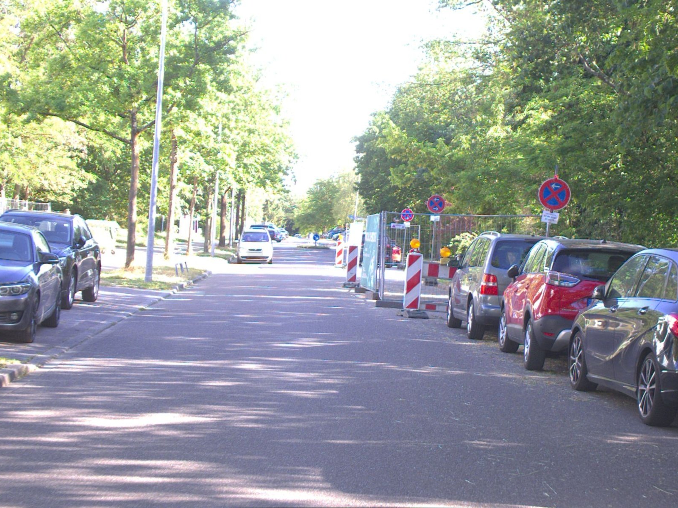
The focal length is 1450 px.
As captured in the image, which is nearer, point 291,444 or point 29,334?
point 291,444

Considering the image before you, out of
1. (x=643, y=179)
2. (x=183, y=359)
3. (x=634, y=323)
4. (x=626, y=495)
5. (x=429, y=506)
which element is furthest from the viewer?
(x=643, y=179)

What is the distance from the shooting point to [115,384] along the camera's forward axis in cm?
1420

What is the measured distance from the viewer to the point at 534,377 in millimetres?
16267

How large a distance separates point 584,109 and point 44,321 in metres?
15.5

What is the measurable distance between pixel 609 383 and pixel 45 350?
664 cm

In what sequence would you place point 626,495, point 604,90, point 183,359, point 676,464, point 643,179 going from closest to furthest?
1. point 626,495
2. point 676,464
3. point 183,359
4. point 643,179
5. point 604,90

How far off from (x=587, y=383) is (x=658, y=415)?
9.48ft

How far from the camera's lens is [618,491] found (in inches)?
354

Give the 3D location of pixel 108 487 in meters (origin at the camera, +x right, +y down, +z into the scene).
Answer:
(-1.38, 1.39, 8.68)

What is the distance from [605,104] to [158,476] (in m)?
22.2

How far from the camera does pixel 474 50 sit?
45276mm

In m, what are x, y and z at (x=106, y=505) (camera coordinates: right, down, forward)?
(-1.29, 1.38, 8.03)

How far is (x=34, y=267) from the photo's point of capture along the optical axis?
17986 mm

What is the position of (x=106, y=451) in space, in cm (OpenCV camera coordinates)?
(-160, 135, 999)

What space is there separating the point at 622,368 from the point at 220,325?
990cm

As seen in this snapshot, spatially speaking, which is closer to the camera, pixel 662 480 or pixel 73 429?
pixel 662 480

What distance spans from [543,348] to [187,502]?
928 centimetres

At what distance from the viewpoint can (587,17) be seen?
26.6 metres

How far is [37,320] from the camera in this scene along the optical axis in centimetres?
1745

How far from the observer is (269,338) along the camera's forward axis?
792 inches

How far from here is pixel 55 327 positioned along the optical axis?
20.4 m

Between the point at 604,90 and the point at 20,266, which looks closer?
the point at 20,266
